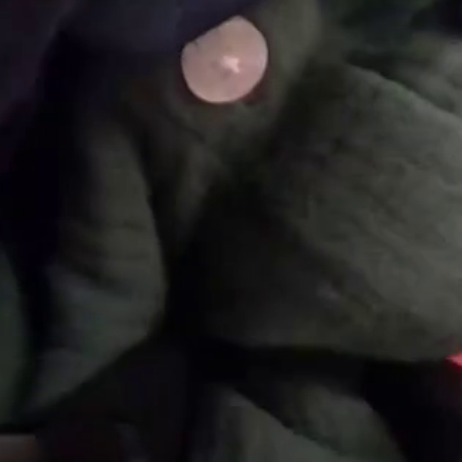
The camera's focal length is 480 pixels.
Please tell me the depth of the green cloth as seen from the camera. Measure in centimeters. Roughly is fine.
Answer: 8 centimeters.
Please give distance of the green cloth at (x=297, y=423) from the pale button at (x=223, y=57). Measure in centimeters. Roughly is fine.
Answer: 6 centimeters.
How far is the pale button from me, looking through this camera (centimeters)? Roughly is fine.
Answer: 8 centimeters.
